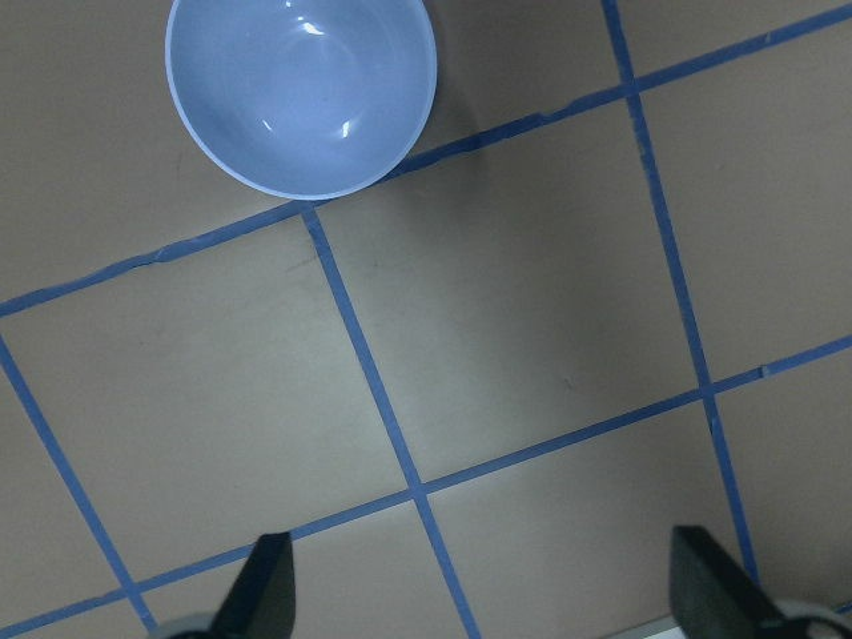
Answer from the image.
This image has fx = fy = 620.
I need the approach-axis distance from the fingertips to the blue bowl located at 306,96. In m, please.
0.269
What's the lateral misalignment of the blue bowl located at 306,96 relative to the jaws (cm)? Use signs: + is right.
-9.6
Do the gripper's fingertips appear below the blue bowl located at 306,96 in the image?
yes
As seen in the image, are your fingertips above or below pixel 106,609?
above
